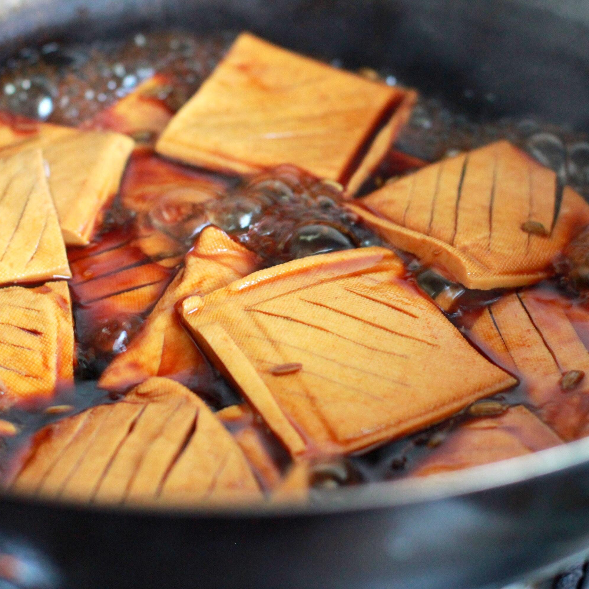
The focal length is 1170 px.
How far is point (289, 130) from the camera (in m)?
0.36
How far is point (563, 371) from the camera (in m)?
0.29
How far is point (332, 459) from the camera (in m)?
0.27
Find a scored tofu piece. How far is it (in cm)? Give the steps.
Location: (338, 350)
Edges: (182, 316), (513, 385)
Span in pixels = √((513 − 182)² + (385 − 316)²) = 338 px
Physical span ≈ 8.2 cm
Distance = focal length × physical span ÷ span in pixels = 1170 × 8.2 ÷ 338 = 28.4 cm
